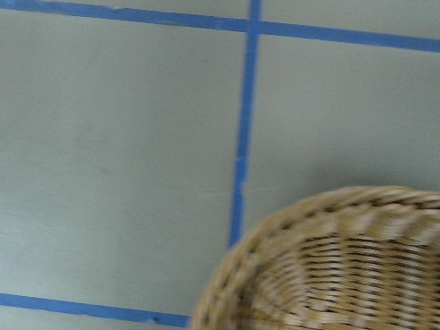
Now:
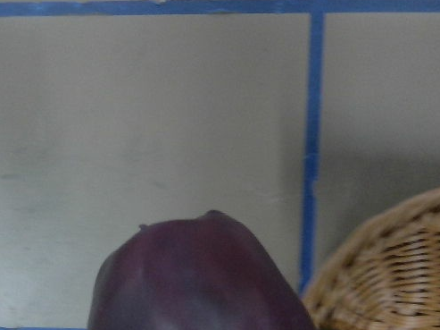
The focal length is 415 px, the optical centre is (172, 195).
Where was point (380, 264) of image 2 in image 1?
[296, 261]
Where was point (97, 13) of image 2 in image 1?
[62, 10]
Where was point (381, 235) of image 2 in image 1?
[282, 227]
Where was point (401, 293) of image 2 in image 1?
[314, 290]
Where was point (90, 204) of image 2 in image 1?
[42, 182]
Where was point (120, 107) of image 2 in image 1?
[75, 97]
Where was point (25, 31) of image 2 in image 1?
out of view
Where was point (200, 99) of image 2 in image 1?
[148, 96]
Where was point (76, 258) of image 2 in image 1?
[25, 230]
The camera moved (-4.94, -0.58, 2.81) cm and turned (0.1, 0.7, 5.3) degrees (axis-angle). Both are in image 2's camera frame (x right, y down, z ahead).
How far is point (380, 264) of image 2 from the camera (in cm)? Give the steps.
Match in image 1: (296, 261)
Lens distortion: small
Without the rotation = (296, 261) rotated by (-0.1, -0.7, -5.3) degrees = (296, 250)
Shift in x = 296 - 380 = -84 px
Pixels from centre = 296 - 172 = 124 px
Depth = (focal length × move right - pixels from centre × move ahead) / shift = (415 × (-4.94) - 124 × 2.81) / (-84) = (-2050.1 - 348.44) / (-84) = -2398.54 / (-84) = 28.6 cm
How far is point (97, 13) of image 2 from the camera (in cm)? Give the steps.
Match in image 1: (62, 10)
Lens distortion: small
Without the rotation = (62, 10) rotated by (-0.1, -0.7, -5.3) degrees = (40, 21)
Shift in x = 40 - 97 = -57 px
Pixels from centre = 40 - 172 = -132 px
Depth = (focal length × move right - pixels from centre × move ahead) / shift = (415 × (-4.94) - (-132) × 2.81) / (-57) = (-2050.1 - (-370.92)) / (-57) = -1679.18 / (-57) = 29.5 cm
